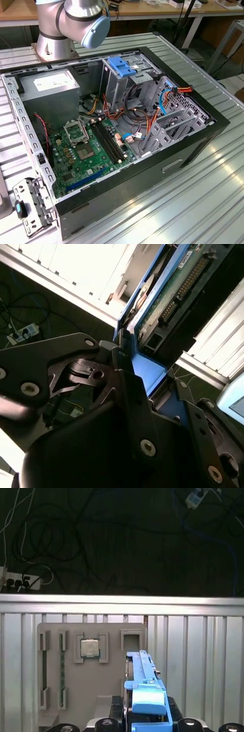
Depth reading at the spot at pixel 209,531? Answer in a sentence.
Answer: From the viewpoint of this photo, the spot at pixel 209,531 is 1.30 m away.
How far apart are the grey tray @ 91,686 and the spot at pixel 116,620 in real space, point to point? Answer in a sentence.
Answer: The distance of the grey tray @ 91,686 from the spot at pixel 116,620 is about 0.14 m.
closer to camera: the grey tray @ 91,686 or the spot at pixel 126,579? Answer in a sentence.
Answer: Comparing how far the grey tray @ 91,686 and the spot at pixel 126,579 are from the camera, the nearer is the grey tray @ 91,686.
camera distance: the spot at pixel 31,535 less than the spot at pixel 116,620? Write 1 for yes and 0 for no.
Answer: 0
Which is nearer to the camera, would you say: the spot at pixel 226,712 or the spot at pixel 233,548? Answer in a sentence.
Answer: Looking at the spot at pixel 226,712 and the spot at pixel 233,548, what sits nearer the lens is the spot at pixel 226,712.
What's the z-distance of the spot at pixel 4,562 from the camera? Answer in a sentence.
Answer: The estimated depth of the spot at pixel 4,562 from the camera is 1.29 m.
